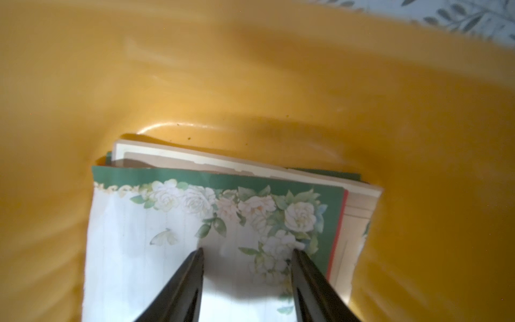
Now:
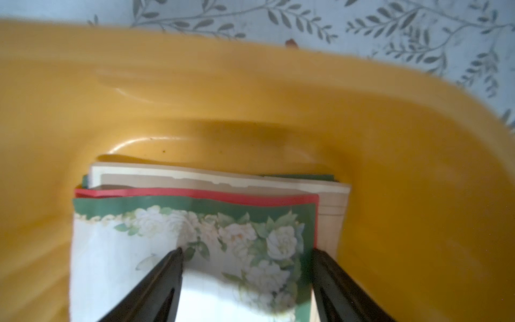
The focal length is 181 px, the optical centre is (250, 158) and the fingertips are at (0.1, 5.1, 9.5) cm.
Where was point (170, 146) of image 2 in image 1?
[196, 134]
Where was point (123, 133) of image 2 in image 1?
[151, 115]
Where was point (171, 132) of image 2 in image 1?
[198, 119]
